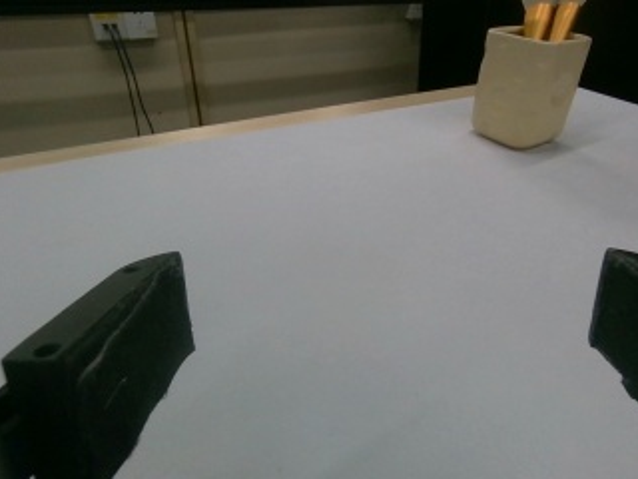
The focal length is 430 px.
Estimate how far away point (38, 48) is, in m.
1.172
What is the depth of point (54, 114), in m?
1.267
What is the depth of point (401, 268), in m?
0.288
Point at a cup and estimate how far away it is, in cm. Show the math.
Location: (531, 72)
Endpoints: (516, 148), (538, 41)
Apparent size = sqrt((538 - 516)**2 + (148 - 41)**2) = 109 px
Real size ~ 10.4 cm
Distance = focal length * real size / apparent size = 430 * 10.4 / 109 = 41.0 cm
